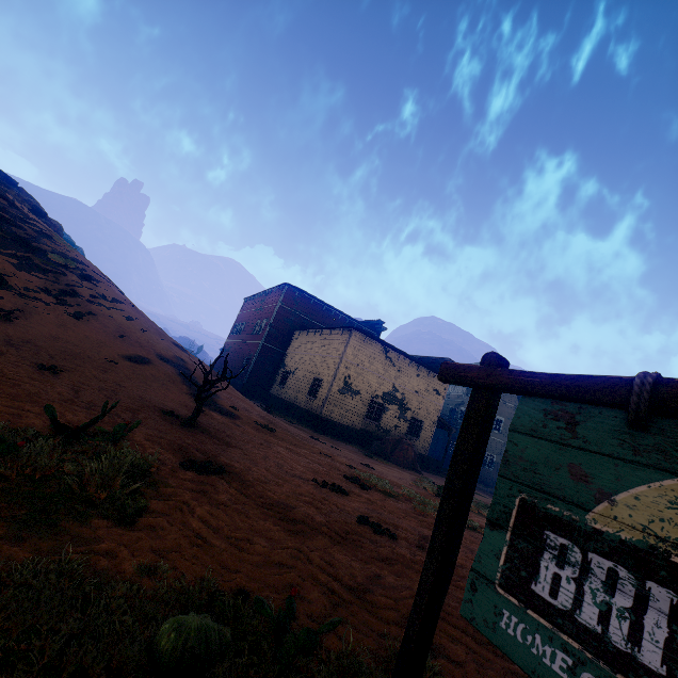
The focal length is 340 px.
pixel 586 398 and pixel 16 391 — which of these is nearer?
pixel 586 398

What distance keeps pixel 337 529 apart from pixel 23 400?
5296 mm

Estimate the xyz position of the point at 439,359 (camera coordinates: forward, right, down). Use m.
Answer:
(28.67, 8.48, 1.78)

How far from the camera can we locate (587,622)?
4.20 feet

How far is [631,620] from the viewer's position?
3.91 feet

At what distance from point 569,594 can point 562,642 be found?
0.17m

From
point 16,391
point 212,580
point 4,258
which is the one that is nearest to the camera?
point 212,580

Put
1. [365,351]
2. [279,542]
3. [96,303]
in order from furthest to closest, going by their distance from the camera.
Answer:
[365,351] → [96,303] → [279,542]

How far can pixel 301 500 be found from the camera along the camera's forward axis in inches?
229

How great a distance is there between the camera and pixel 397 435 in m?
24.8

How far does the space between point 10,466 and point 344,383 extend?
19833 millimetres

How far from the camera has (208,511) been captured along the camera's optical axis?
3.97 meters

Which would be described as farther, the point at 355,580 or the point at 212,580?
the point at 355,580

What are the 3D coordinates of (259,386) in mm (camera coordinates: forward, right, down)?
(31452, -7307, 4409)

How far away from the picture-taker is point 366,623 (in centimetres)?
301

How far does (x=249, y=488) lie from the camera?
5291 millimetres

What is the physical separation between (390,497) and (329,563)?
5839 mm

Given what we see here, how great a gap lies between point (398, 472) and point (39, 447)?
602 inches

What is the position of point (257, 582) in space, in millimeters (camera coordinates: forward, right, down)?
(2965, -708, 2122)

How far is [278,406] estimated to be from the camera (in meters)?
27.8

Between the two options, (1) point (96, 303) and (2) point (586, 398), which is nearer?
(2) point (586, 398)

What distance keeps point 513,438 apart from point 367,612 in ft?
8.29

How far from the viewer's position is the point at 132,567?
249cm
